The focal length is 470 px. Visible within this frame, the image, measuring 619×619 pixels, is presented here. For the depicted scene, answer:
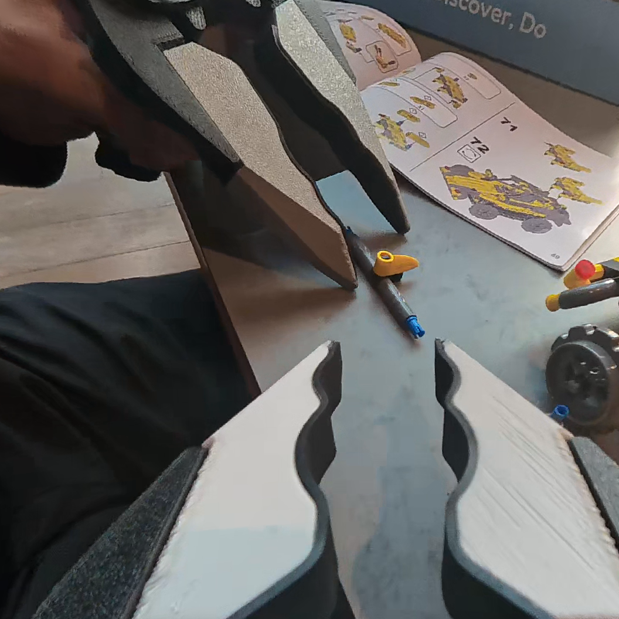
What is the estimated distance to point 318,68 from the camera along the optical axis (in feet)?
0.73

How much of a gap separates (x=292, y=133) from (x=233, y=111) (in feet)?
0.19

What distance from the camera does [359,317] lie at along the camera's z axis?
20.4 cm

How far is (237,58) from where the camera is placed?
0.23 m

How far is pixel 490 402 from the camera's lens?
100mm

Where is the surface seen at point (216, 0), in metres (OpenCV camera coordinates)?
(-0.030, -0.108, 0.206)

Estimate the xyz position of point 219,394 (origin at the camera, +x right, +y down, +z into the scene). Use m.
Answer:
(-0.058, 0.063, 0.333)

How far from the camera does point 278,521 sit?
74 millimetres

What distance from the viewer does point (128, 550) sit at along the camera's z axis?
7.2 centimetres

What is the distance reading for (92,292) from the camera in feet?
1.28

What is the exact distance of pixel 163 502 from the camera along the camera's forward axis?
3.21 inches

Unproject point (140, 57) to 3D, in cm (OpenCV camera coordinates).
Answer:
(-5.0, -7.6, 18.0)

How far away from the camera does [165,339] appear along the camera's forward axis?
35.1 cm
